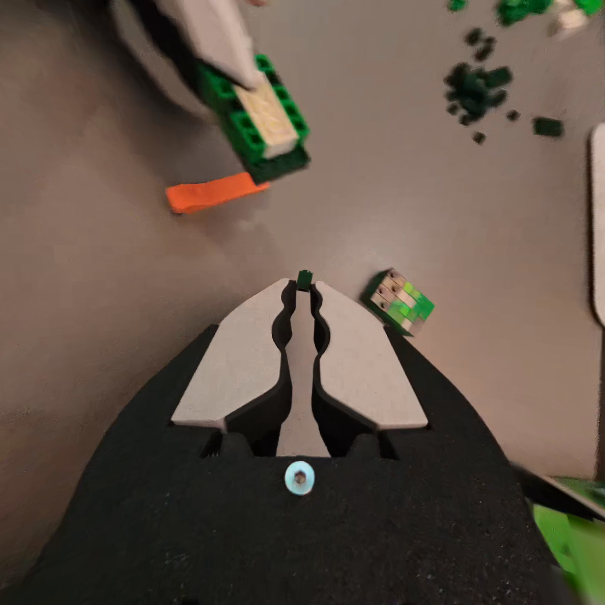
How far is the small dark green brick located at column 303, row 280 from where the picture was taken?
13.8 cm

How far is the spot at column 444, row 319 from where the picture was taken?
22.5 cm

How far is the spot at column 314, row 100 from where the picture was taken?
21.0 cm

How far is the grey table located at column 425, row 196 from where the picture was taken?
22.8 cm

